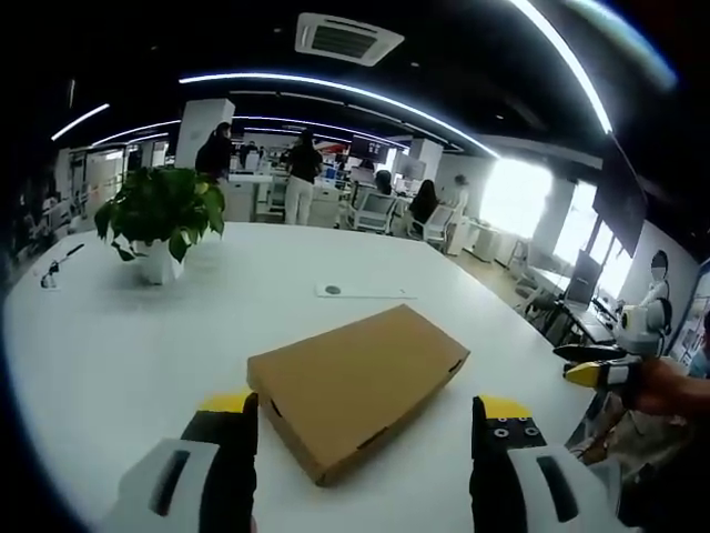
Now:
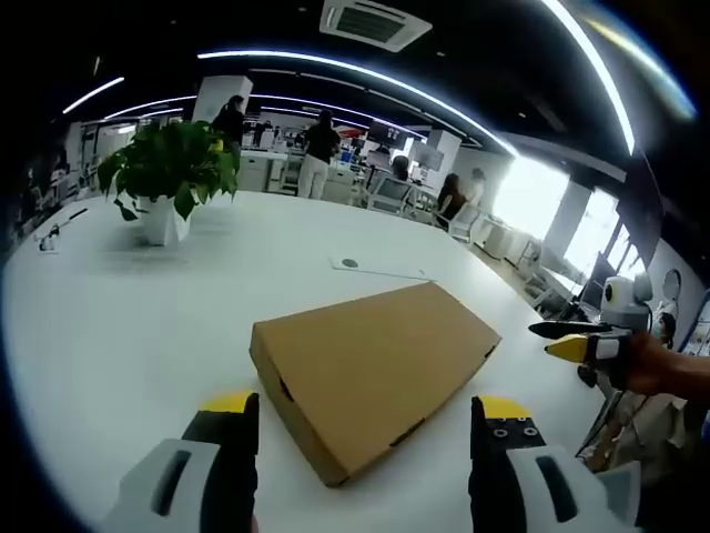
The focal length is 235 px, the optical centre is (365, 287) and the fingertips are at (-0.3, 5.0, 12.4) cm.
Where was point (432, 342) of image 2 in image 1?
[400, 362]
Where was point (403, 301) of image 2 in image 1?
[381, 326]
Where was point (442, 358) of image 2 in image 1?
[408, 375]
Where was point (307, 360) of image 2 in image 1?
[293, 385]
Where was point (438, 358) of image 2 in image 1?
[405, 375]
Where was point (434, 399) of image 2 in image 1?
[399, 409]
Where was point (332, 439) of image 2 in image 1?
[314, 445]
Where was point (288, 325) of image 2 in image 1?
[279, 357]
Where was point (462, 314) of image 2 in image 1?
[432, 334]
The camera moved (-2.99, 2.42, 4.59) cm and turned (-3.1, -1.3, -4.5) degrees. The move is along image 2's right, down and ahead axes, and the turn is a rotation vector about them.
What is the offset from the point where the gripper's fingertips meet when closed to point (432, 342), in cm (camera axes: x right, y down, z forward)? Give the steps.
In image 1: (400, 362)
Lens distortion: small
With the camera's turn undone = (400, 362) rotated by (3.1, 1.3, 4.5) degrees = (399, 351)
Disparity in x = 399 − 432 = -33 px
Pixels from centre = 399 − 365 = 34 px
Depth = (focal length × move right − pixels from centre × move ahead) ÷ disparity = (235 × (-2.99) − 34 × 4.59) ÷ (-33) = (-702.65 − 156.06) ÷ (-33) = -858.71 ÷ (-33) = 26.0 cm
Right of the camera ≈ 7.8 cm
Down from the camera ≈ 6.4 cm
Offset = (right, down, depth) − fingertips = (7.8, 6.4, 26.0) − (-0.3, 5.0, 12.4) = (8.1, 1.4, 13.6) cm
Between the fingers? no
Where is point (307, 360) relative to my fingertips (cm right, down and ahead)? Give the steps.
In image 1: (293, 385)
Lens distortion: too large to triangulate
Depth by eye ≈ 18.9 cm
Right of the camera ≈ -4.9 cm
Down from the camera ≈ 6.2 cm
Offset = (right, down, depth) − fingertips = (-4.9, 6.2, 18.9) − (-0.3, 5.0, 12.4) = (-4.6, 1.2, 6.5) cm
Between the fingers? no
